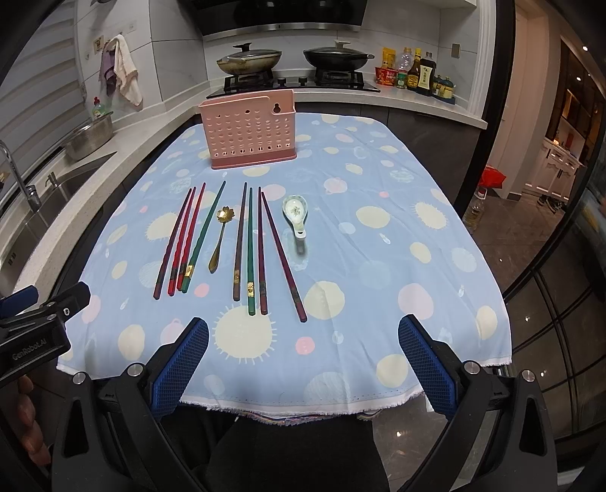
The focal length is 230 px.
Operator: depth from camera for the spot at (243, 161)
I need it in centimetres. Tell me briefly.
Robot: The spot at (243, 161) lies at roughly 45.2 cm from the camera.
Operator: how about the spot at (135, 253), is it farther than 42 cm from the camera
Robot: No
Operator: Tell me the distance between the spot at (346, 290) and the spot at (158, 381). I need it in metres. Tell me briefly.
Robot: Taking depth into account, the spot at (346, 290) and the spot at (158, 381) are 0.225 m apart.
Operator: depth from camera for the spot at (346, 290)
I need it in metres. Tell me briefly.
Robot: Looking through the camera, the spot at (346, 290) is about 0.263 m away.
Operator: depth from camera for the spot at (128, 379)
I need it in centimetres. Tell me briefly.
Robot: The distance between the lens and the spot at (128, 379) is 5.6 cm.
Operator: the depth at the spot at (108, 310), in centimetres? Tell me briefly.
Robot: In this image, the depth of the spot at (108, 310) is roughly 23.4 cm.
